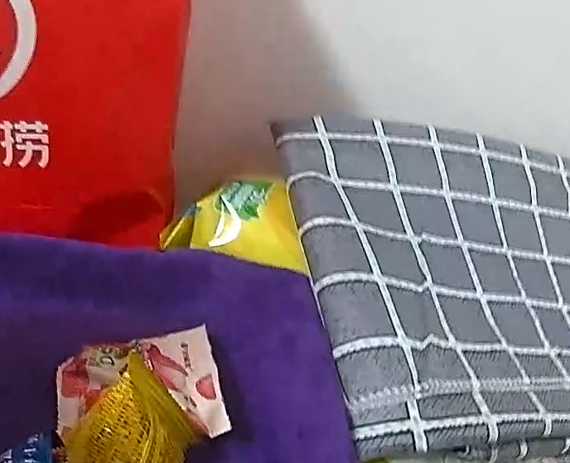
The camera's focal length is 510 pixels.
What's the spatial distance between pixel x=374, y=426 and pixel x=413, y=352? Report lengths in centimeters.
4.6 centimetres
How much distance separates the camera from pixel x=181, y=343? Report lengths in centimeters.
24.1 centimetres
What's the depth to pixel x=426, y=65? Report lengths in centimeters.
39.2 centimetres
